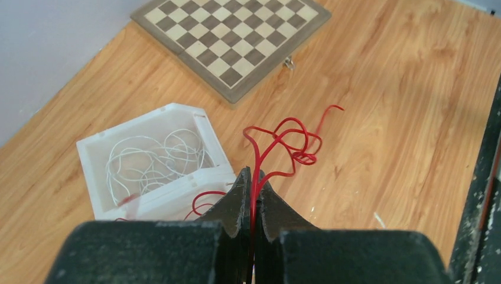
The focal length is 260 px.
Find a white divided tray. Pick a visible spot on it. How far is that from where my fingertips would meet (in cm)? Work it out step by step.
Where the fingertips would meet: at (252, 174), depth ≈ 14.9 cm
White divided tray: at (153, 159), depth ≈ 41.6 cm
Forward = object depth − fingertip depth = 41.6 − 14.9 = 26.7 cm
Right of the fingertips ≈ -16.4 cm
Down from the fingertips ≈ 0.7 cm
Total distance = √(forward² + right² + down²) = √(26.7² + (-16.4)² + 0.7²) = 31.3 cm
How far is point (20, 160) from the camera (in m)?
0.412
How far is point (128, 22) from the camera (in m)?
0.518
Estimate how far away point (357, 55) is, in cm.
50.9
